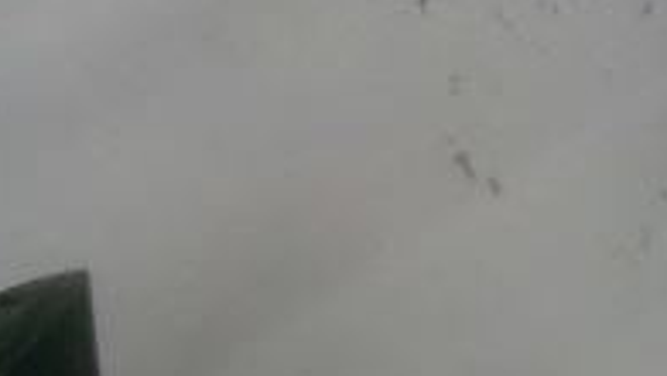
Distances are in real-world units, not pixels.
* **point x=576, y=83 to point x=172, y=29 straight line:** 106mm.
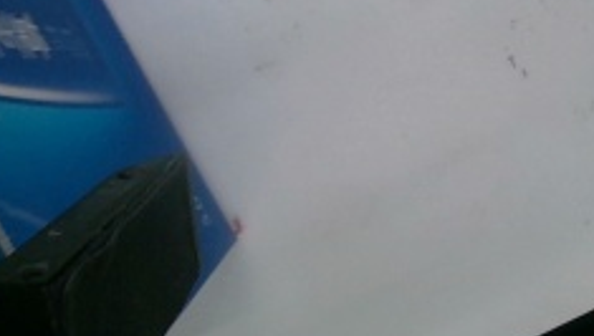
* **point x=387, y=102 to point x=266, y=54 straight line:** 73mm.
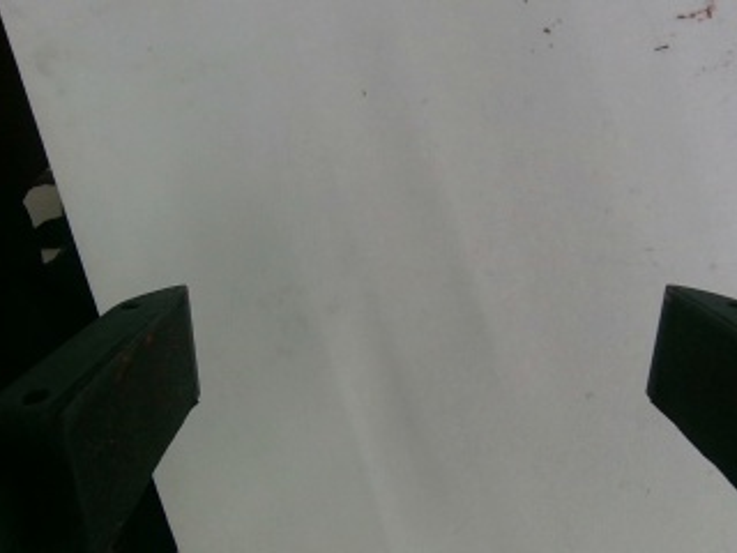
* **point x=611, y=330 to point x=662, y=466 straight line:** 56mm.
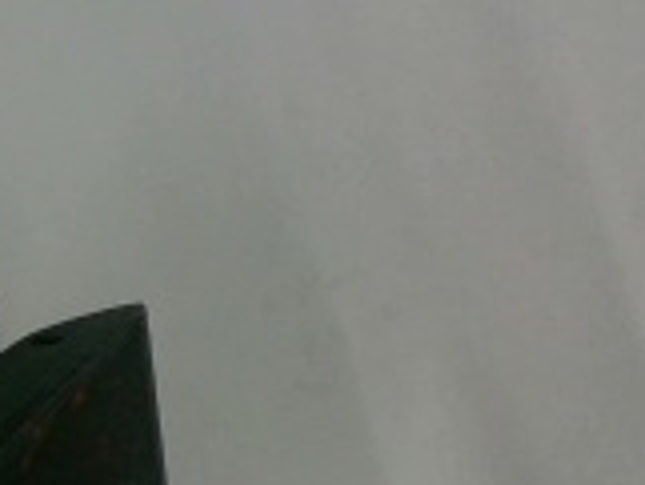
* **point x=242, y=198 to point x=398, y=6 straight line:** 53mm.
